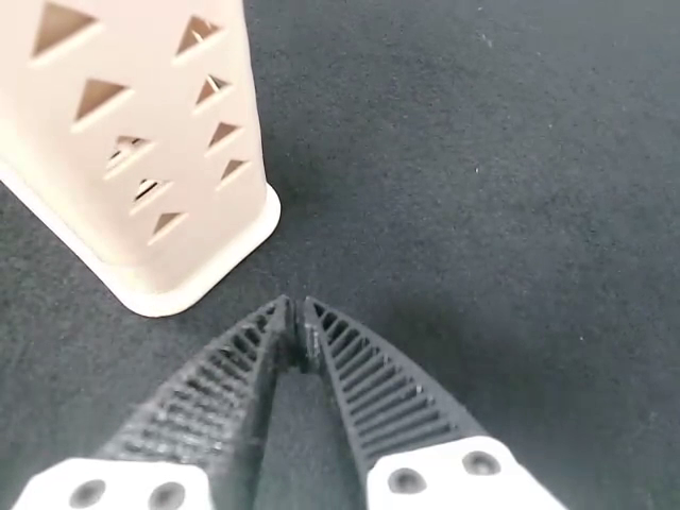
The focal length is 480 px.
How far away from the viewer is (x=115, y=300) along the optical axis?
0.570 feet

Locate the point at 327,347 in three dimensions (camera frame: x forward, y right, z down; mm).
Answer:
(110, -1, 23)

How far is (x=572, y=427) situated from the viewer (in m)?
0.155

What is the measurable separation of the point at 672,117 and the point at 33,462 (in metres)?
0.287

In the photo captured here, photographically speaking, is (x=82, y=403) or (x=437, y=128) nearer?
(x=82, y=403)

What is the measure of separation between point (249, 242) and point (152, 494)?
115 millimetres

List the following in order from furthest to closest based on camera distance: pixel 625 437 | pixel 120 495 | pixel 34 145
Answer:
pixel 625 437, pixel 34 145, pixel 120 495

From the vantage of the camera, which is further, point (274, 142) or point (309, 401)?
point (274, 142)

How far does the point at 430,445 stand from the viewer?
8.2 centimetres

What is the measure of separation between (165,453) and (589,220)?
17.7 cm

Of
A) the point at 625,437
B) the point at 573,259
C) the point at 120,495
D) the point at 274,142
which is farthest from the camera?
the point at 274,142

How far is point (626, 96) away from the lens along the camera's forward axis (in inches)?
8.93

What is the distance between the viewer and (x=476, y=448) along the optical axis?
0.079 meters

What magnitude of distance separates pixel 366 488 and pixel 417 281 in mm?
110

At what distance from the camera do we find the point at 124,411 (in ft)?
0.510

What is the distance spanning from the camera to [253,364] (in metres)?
0.103

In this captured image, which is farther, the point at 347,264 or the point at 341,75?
the point at 341,75

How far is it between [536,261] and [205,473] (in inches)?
5.83

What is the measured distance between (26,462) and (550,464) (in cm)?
16.1

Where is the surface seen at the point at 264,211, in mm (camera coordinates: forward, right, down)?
(182, -26, -14)

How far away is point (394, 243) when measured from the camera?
18.6 centimetres

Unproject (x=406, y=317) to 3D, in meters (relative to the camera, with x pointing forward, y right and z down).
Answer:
(0.172, 0.026, 0.025)

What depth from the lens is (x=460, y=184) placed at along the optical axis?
0.200m
